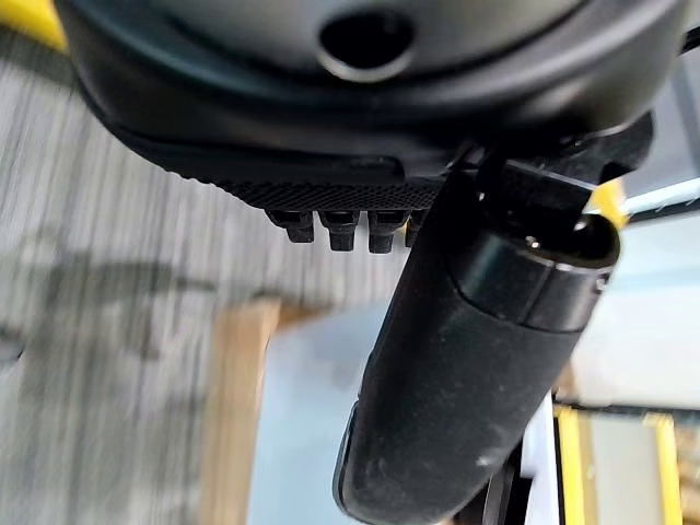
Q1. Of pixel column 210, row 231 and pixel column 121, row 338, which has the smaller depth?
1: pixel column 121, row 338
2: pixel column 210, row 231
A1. 1

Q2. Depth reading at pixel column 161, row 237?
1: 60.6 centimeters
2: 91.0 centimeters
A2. 1

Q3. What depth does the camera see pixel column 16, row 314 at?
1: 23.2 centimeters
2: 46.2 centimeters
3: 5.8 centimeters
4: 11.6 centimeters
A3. 2

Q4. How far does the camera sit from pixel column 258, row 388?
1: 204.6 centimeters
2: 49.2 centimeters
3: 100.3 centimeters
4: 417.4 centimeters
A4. 2

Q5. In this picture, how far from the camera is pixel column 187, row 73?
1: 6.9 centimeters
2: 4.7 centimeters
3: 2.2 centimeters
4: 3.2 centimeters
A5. 2

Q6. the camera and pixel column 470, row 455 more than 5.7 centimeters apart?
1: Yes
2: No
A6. 1

